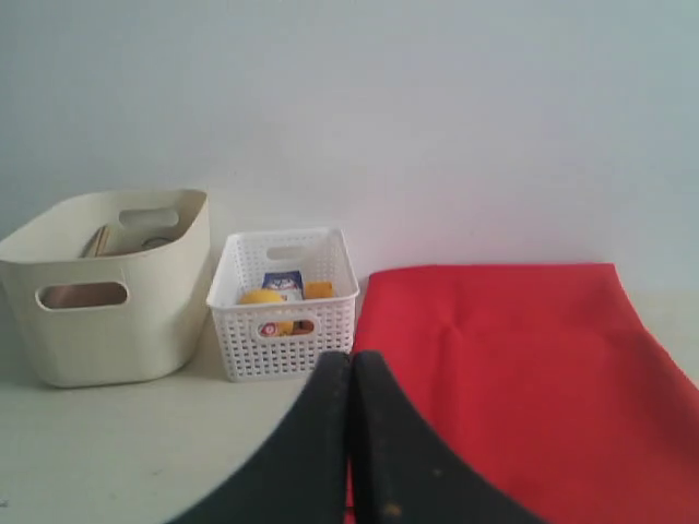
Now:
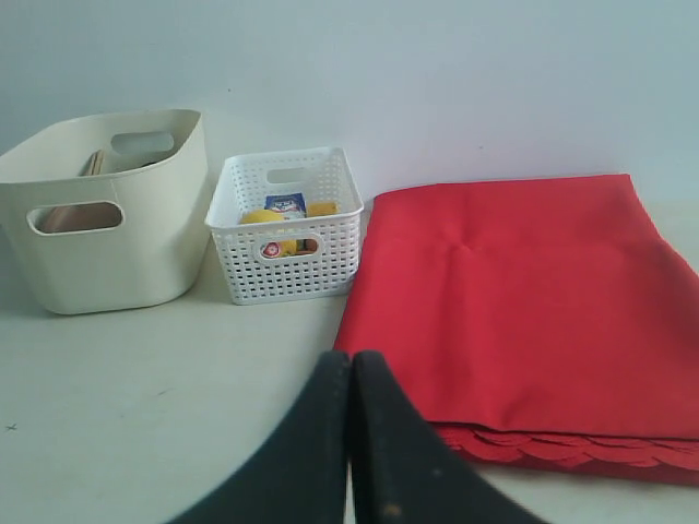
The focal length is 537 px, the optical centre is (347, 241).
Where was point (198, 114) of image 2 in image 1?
[204, 194]
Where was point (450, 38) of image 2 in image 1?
[443, 133]
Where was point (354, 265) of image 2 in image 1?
[348, 346]
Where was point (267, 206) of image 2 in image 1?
[265, 283]
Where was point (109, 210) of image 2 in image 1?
[115, 289]
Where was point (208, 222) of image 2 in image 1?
[209, 301]
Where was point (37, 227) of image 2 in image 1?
[44, 303]
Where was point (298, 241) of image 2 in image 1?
[295, 322]
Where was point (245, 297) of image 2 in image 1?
[240, 374]
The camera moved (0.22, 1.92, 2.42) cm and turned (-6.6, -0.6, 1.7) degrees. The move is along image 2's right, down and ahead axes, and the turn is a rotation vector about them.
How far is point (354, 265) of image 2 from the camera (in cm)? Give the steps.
In image 1: (348, 346)
Lens distortion: small
Corrected for the turn = (348, 346) rotated by (6.6, 0.6, -1.7) degrees = (356, 283)
Shift in y = 283 − 265 = 18 px
Pixels from centre = 283 − 241 = 42 px
Depth = (focal length × move down − pixels from centre × move ahead) ÷ shift = (537 × 1.92 − 42 × 2.42) ÷ 18 = (1031.04 − 101.64) ÷ 18 = 929.4 ÷ 18 = 51.6 cm
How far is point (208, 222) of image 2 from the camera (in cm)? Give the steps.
In image 1: (209, 301)
Lens distortion: small
Corrected for the turn = (209, 301) rotated by (6.6, 0.6, -1.7) degrees = (217, 243)
Shift in y = 243 − 222 = 21 px
Pixels from centre = 243 − 241 = 2 px
Depth = (focal length × move down − pixels from centre × move ahead) ÷ shift = (537 × 1.92 − 2 × 2.42) ÷ 21 = (1031.04 − 4.84) ÷ 21 = 1026.2 ÷ 21 = 48.9 cm
